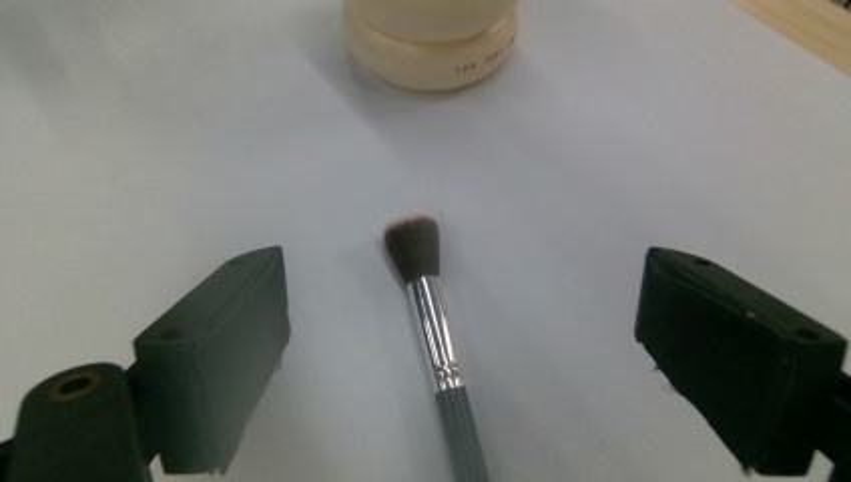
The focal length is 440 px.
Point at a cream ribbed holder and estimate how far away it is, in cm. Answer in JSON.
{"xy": [432, 45], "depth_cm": 22.0}
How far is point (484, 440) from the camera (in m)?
0.161
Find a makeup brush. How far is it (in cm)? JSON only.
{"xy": [412, 235], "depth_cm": 18.3}
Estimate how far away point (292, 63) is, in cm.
26.0
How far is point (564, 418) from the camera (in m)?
0.165
